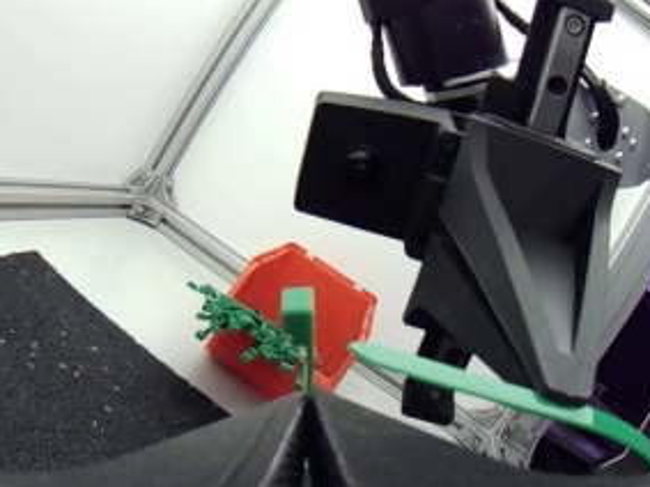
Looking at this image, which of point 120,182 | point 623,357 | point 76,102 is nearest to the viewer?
point 76,102

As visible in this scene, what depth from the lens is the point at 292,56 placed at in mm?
824

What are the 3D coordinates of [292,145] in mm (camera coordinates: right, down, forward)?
(-52, -158, 834)

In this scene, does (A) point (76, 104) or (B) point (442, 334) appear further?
(A) point (76, 104)

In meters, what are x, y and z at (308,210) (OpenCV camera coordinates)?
(-0.006, -0.012, 0.192)

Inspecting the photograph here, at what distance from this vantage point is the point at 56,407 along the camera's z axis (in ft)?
1.036

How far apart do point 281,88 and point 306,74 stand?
4.7cm

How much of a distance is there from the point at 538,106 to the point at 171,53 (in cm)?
69.0

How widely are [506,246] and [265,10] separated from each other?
80.0 cm

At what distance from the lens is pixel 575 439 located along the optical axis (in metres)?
1.277

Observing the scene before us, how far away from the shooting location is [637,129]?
0.241 m

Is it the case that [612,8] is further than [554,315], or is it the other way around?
[612,8]

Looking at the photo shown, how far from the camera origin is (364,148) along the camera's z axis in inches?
7.13

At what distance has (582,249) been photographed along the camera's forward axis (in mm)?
129

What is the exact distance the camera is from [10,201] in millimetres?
524

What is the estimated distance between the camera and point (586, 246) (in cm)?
12.5

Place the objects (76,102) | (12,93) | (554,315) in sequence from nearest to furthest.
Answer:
(554,315)
(12,93)
(76,102)

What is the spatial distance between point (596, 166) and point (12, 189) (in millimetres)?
592

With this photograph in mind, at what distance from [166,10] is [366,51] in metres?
0.324

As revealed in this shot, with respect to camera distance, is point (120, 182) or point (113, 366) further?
point (120, 182)

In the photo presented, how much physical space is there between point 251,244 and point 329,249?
0.131m

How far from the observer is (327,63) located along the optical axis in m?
0.815

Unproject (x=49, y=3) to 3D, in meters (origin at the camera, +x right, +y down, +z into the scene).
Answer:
(-0.292, -0.261, 0.461)
